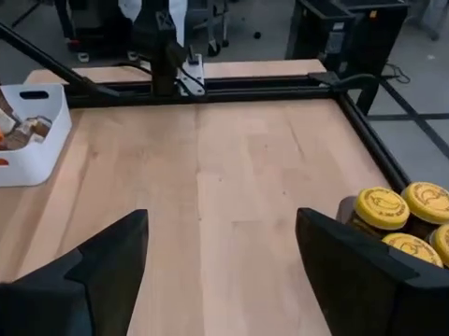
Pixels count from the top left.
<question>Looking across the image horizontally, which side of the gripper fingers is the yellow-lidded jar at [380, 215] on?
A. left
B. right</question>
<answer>B. right</answer>
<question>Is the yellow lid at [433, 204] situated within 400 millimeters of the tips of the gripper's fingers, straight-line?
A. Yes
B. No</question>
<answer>A. Yes</answer>
